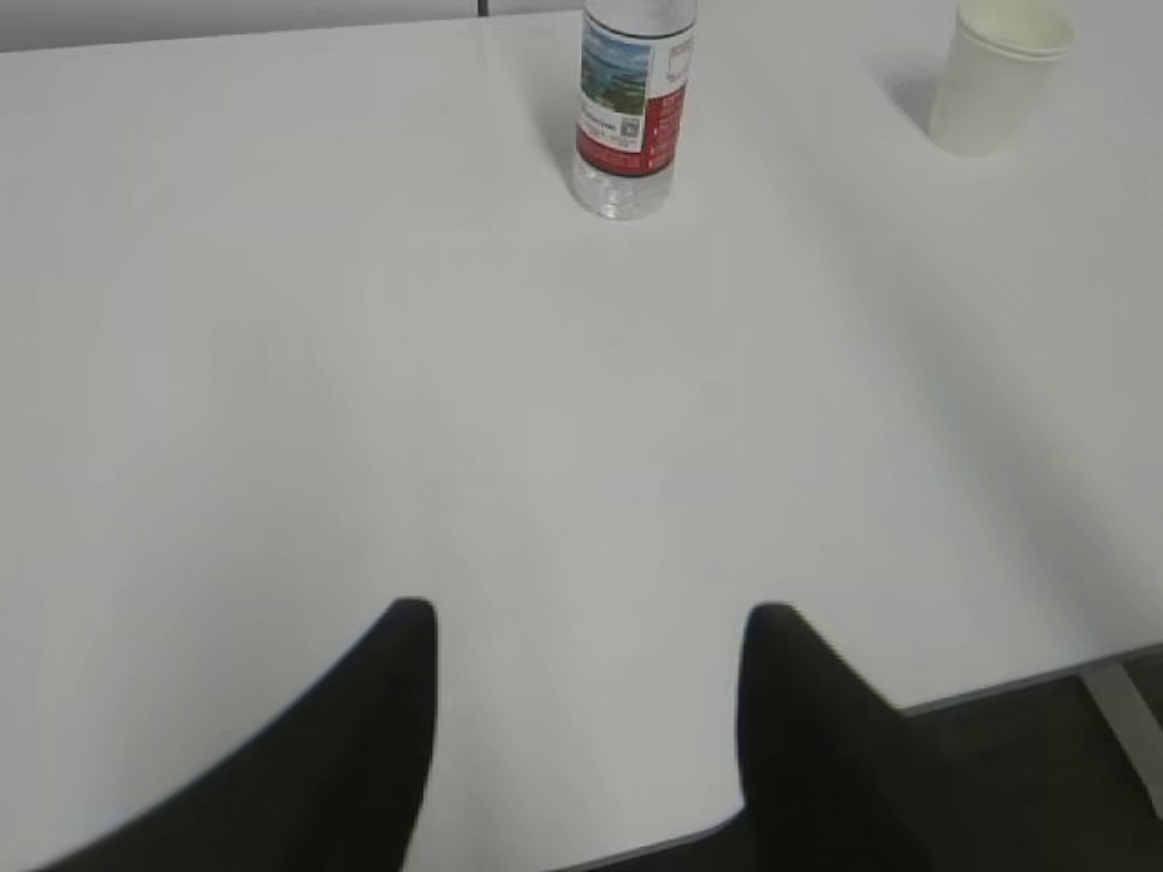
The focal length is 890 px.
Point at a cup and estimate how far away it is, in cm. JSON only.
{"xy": [996, 73], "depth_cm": 55.5}
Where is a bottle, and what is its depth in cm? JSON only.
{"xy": [629, 113], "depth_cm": 48.2}
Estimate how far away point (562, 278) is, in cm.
50.9
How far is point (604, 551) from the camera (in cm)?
39.9
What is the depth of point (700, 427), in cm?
44.5
